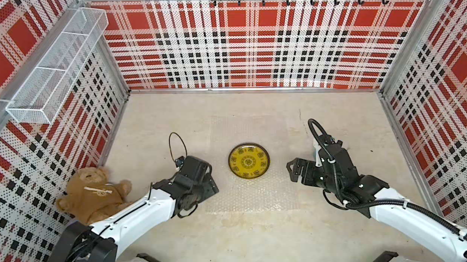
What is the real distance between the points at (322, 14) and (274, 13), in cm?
17.8
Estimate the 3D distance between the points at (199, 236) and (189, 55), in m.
0.705
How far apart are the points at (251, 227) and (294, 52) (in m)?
0.708
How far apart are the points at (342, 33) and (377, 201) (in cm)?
72.2
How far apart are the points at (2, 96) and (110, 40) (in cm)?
50.5
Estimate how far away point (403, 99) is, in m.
1.151
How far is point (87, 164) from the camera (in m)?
0.992
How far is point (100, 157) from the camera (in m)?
1.075
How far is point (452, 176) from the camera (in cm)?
88.8
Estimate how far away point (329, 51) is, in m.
1.146
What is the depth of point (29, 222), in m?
0.724
